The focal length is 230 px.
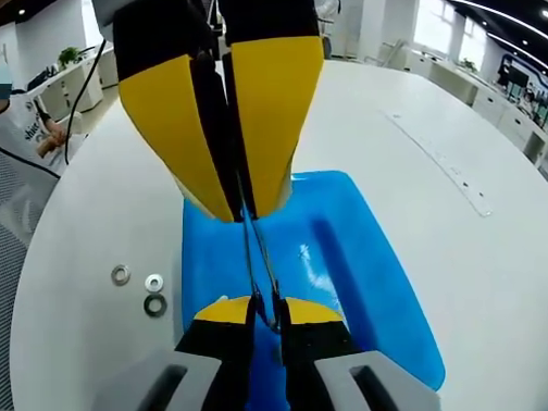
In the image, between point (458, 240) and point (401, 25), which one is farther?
point (401, 25)

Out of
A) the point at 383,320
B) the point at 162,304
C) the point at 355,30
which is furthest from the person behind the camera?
the point at 355,30

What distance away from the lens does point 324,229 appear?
192 mm

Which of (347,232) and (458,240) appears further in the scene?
(458,240)

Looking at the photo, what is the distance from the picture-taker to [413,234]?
0.198 metres

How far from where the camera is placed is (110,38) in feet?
0.134

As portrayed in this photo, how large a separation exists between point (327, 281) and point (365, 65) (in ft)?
2.929

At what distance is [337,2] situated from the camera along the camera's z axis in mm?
1838

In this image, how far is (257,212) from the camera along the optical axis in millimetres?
65

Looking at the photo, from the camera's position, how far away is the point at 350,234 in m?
0.163

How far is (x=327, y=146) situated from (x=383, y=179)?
0.087m

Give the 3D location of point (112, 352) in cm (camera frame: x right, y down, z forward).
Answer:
(-11.6, 10.9, 11.0)

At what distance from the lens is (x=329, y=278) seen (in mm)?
165

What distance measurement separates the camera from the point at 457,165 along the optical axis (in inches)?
11.35

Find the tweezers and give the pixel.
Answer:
(252, 245)

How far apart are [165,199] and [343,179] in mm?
170

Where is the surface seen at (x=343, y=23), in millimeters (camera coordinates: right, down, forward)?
(1306, -3359, 3145)

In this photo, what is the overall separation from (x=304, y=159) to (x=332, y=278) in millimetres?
153
